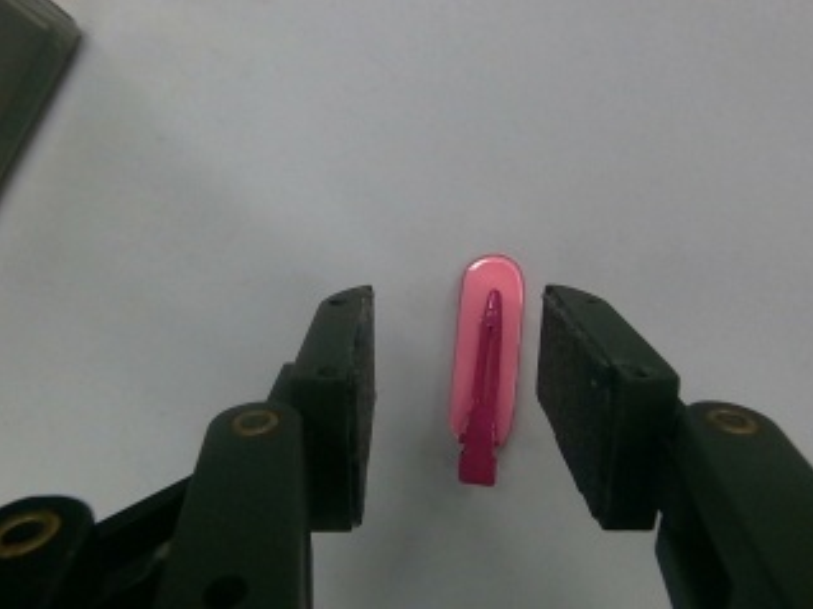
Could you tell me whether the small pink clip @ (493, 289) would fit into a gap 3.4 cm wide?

Yes

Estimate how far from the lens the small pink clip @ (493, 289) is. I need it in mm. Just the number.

134

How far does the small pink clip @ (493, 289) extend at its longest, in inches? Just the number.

2.1

